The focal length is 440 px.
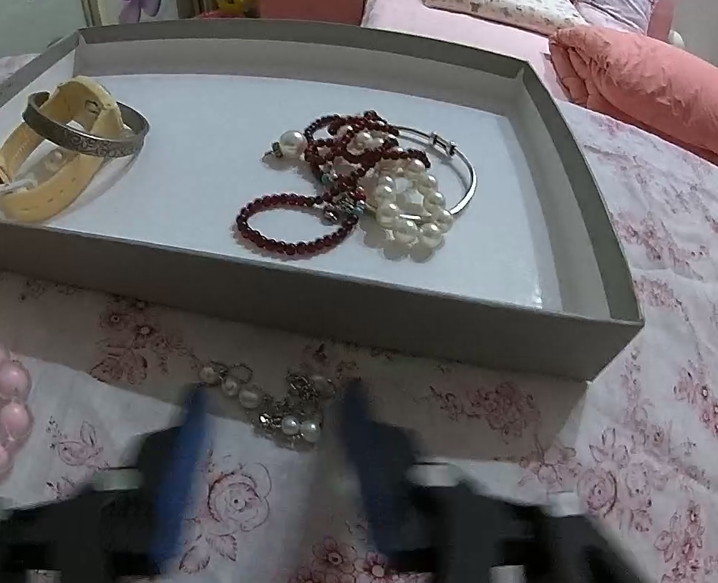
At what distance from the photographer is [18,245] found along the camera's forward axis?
0.120m

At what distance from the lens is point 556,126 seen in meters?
0.199

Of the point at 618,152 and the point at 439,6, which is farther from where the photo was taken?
the point at 439,6

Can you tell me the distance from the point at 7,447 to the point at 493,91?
0.304 m

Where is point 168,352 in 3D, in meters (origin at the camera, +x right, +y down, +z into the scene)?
(-0.060, 0.020, 0.130)

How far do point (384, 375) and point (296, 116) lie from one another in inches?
5.97

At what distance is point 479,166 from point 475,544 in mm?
183

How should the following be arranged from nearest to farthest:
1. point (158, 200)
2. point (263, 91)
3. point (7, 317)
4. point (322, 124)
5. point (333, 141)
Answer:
point (7, 317), point (158, 200), point (333, 141), point (322, 124), point (263, 91)

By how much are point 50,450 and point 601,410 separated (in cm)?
18.0

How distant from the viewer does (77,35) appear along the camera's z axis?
23.7 cm

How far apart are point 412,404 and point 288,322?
0.149 feet

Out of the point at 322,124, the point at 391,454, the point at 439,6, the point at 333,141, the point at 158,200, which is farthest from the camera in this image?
the point at 439,6

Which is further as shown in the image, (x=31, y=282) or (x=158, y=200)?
(x=158, y=200)

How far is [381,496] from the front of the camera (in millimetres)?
78

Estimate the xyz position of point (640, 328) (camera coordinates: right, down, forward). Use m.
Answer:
(0.087, 0.011, 0.115)

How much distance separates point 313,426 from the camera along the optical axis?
11.9cm

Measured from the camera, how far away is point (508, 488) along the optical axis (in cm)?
11.6

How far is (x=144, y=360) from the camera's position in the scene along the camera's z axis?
0.127 m

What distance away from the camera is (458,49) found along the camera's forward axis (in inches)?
9.64

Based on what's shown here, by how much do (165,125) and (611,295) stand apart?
0.223 meters

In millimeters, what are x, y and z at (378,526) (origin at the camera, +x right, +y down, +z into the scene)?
(5, 42, 71)

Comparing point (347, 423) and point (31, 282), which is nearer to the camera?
point (347, 423)

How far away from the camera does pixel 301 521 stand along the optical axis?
0.343 feet
